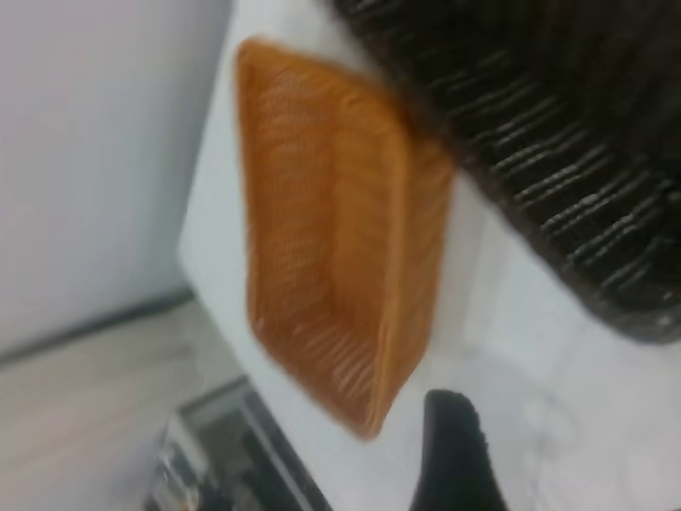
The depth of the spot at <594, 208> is 12.7 inches.
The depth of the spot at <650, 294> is 11.6 inches.
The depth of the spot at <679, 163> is 13.7 inches.
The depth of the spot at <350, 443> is 29.4 inches.
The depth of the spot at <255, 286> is 23.3 inches.
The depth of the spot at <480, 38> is 14.6 inches.
